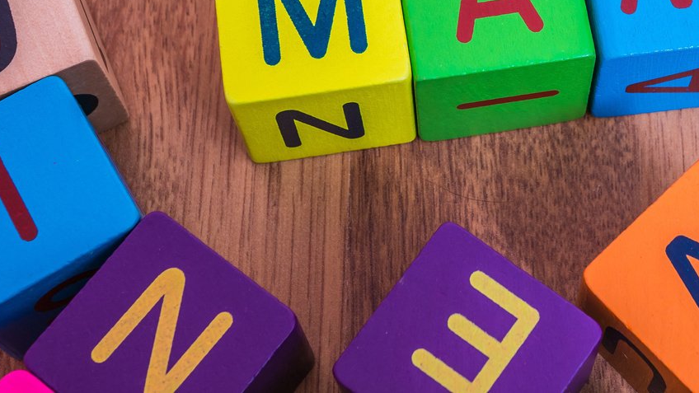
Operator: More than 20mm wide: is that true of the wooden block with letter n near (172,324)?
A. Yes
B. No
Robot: A
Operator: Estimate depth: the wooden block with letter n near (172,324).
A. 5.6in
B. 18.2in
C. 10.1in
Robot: B
